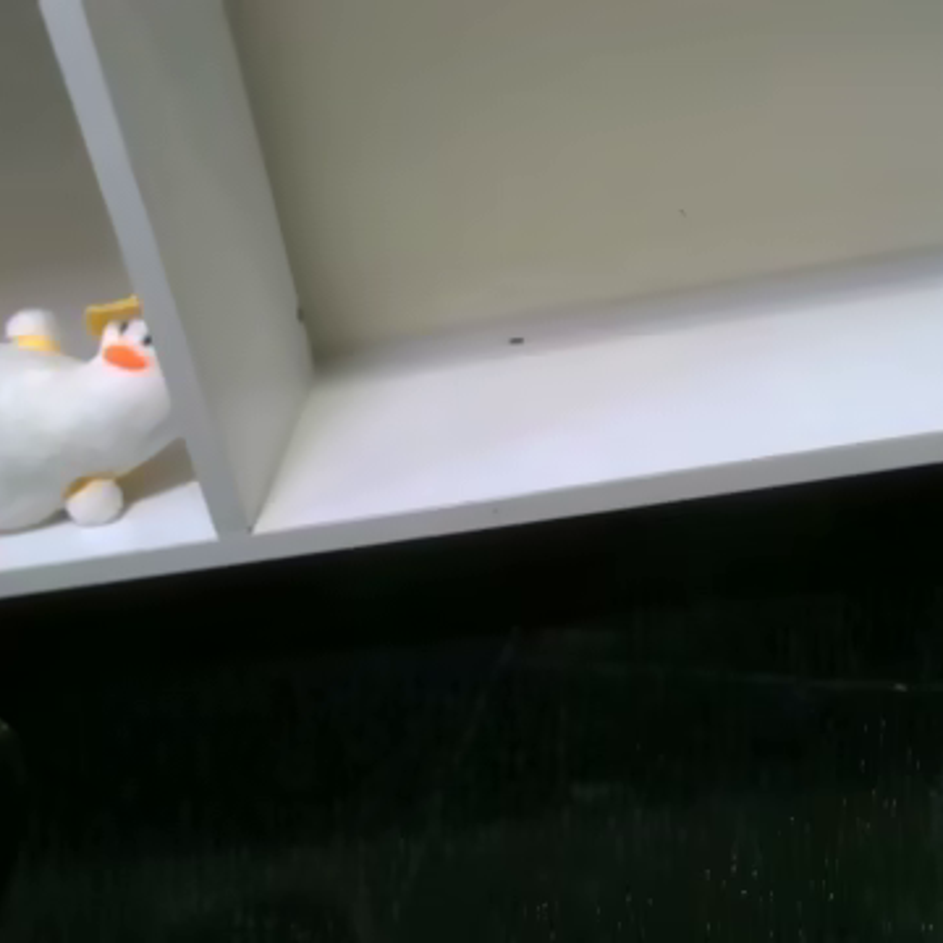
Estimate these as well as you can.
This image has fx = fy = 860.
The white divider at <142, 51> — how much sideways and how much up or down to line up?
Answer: left: 10.0 centimetres and up: 6.8 centimetres
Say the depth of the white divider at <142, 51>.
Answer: 28.0 centimetres
